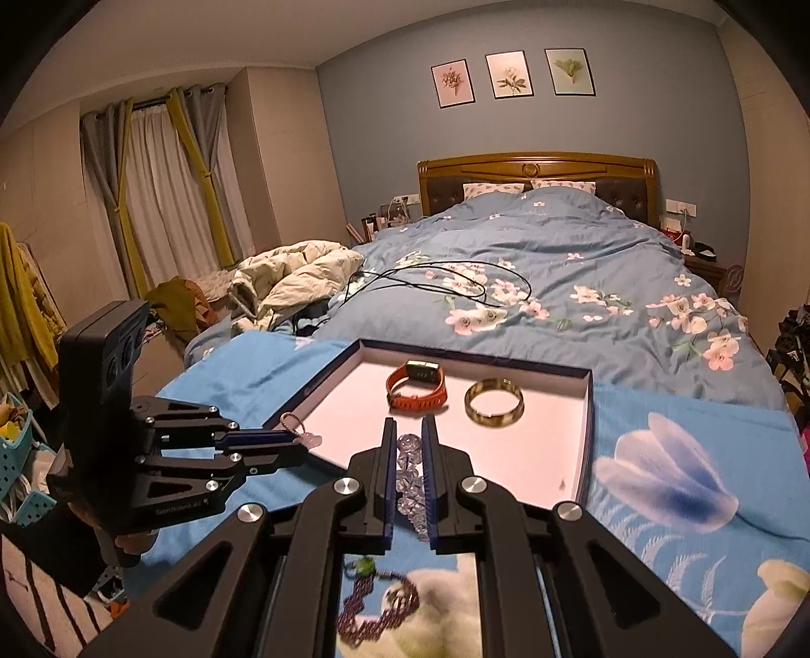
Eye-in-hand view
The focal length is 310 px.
Hit the wooden headboard at column 625, row 181 from its right side, as seen in the image: would it move toward the picture's middle?
yes

After turning this image 90 degrees to the right, is the wooden headboard at column 625, row 181 in the bottom or top half?
bottom

